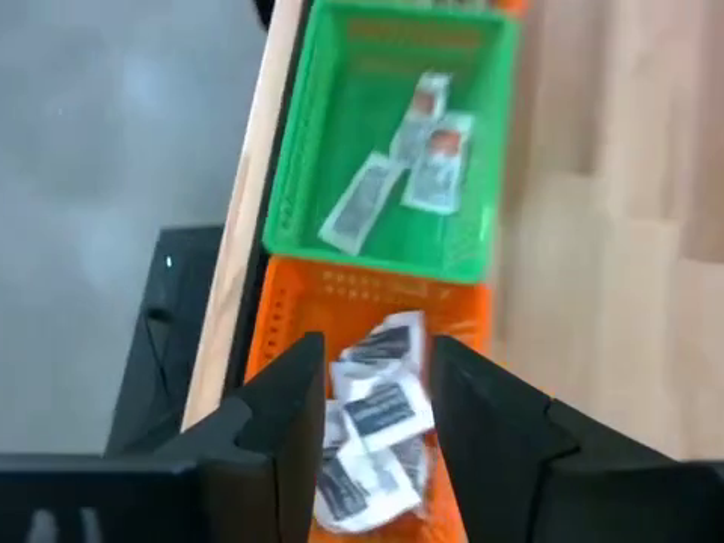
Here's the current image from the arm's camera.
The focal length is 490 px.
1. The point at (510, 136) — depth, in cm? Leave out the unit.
31.9
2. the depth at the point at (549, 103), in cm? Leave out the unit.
32.2
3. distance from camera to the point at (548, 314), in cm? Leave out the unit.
29.7
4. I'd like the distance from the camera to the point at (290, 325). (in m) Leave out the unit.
0.281
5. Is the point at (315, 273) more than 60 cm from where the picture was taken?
no
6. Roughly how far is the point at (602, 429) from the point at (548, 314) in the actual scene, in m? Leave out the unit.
0.244
